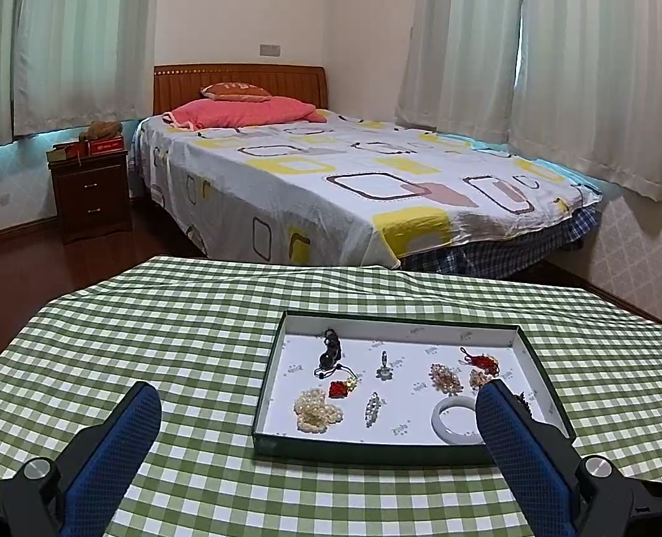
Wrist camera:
What's the camera's distance to the surface at (70,376)? Use a full sentence.
In camera coordinates, the surface at (70,376) has a depth of 0.40m.
Say whether the surface at (491,473) sits closer to the lens than the surface at (537,321) does. Answer yes or no.
Yes.
Please compute the straight-line distance between the surface at (295,41) and the surface at (70,376). Use a full sentence.
Taking depth into account, the surface at (295,41) and the surface at (70,376) are 2.95m apart.
Give me the depth of the surface at (295,41). Use a full sentence.
The distance from the camera to the surface at (295,41) is 2.66m.
Depth ordering question: the surface at (620,101) in front of the surface at (122,232) relative to the camera? Answer yes or no.
Yes.
Estimate depth: the surface at (570,43). Use a full sentence.
The surface at (570,43) is at a depth of 1.36m.
Next, the distance between the surface at (491,473) and the surface at (537,321). Use a full sentence.
distance from the surface at (491,473) to the surface at (537,321) is roughly 0.32m
